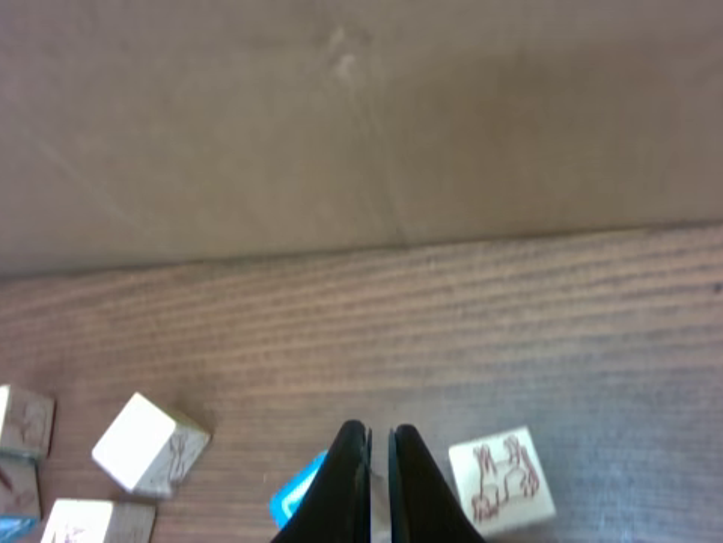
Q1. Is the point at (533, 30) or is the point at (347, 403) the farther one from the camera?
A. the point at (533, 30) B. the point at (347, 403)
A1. B. the point at (347, 403)

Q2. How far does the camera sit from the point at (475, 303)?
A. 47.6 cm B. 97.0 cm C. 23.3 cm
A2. C. 23.3 cm

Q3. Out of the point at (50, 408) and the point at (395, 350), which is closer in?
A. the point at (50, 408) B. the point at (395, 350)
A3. B. the point at (395, 350)

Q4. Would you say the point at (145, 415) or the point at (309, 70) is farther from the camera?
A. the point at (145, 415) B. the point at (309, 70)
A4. A. the point at (145, 415)

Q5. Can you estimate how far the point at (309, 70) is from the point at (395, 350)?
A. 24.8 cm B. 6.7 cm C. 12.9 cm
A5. C. 12.9 cm

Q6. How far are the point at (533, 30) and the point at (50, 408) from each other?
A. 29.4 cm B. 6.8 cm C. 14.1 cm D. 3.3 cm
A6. A. 29.4 cm

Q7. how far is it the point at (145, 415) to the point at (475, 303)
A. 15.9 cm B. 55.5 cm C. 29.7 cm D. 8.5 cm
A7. A. 15.9 cm

